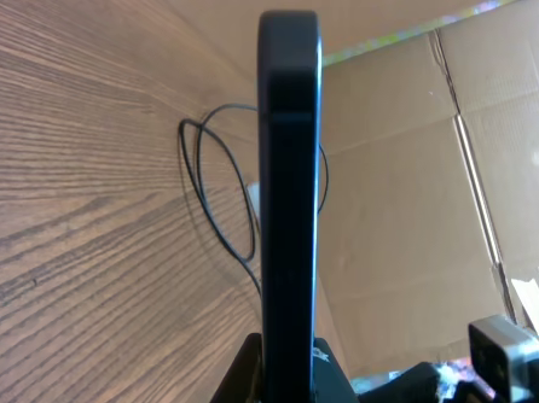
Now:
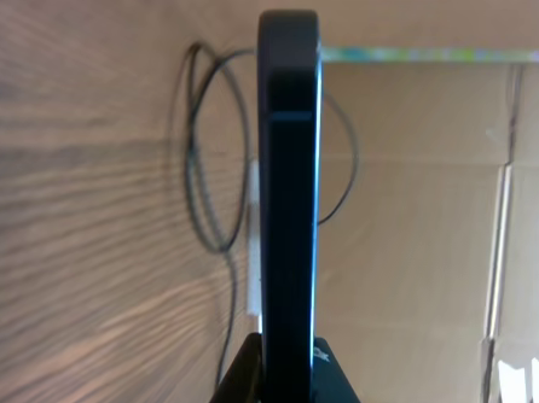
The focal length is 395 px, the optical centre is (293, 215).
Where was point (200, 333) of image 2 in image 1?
[253, 321]
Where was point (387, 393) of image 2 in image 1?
[428, 341]
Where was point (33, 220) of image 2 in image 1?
[140, 263]
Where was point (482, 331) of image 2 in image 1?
[488, 259]
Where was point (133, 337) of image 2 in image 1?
[212, 326]
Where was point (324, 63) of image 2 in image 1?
hidden
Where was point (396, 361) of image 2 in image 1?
[426, 310]
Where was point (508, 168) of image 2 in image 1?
[458, 117]
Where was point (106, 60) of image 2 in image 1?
[141, 159]
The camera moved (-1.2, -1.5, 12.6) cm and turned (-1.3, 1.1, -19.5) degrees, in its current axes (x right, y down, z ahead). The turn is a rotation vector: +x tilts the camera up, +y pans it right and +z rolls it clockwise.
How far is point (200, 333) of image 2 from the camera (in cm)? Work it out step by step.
In image 1: (253, 321)
Lens distortion: small
Without the rotation = (253, 321) rotated by (1.3, -1.1, 19.5) degrees = (214, 291)
Parallax in y = 291 - 333 = -42 px
Pixels from centre = 291 - 215 = 76 px
Depth = (focal length * move down - pixels from centre * move ahead) / parallax = (395 * (-1.5) - 76 * 12.6) / (-42) = (-592.5 - 957.6) / (-42) = -1550.1 / (-42) = 36.9 cm
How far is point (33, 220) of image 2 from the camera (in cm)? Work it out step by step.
In image 1: (140, 263)
Lens distortion: small
Without the rotation = (140, 263) rotated by (1.3, -1.1, 19.5) degrees = (126, 199)
Parallax in x = 126 - 33 = 93 px
Pixels from centre = 126 - 293 = -167 px
Depth = (focal length * move right - pixels from centre * move ahead) / parallax = (395 * (-1.2) - (-167) * 12.6) / 93 = (-474 - (-2104.2)) / 93 = 1630.2 / 93 = 17.5 cm
